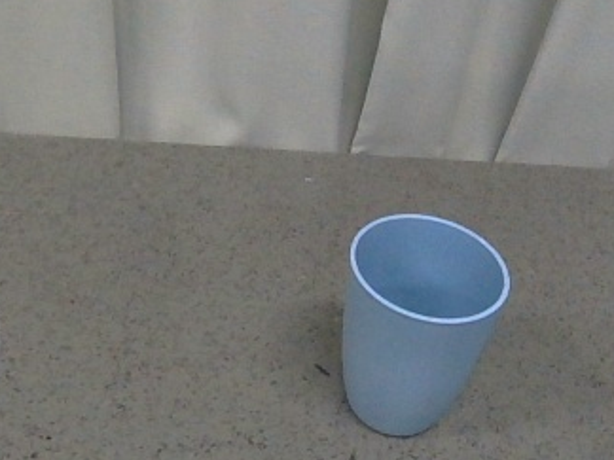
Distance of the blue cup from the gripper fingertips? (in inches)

10.0

